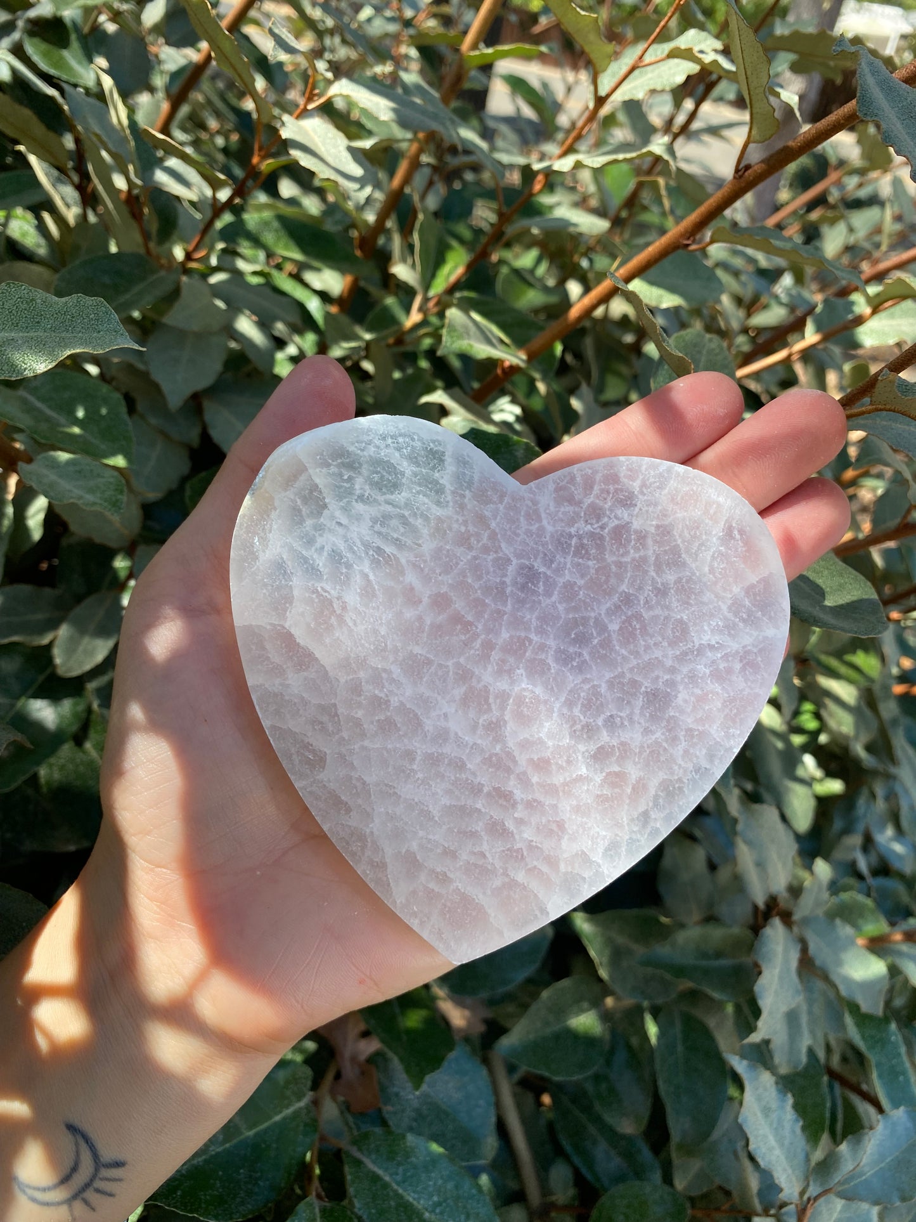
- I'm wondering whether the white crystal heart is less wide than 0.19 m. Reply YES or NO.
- YES
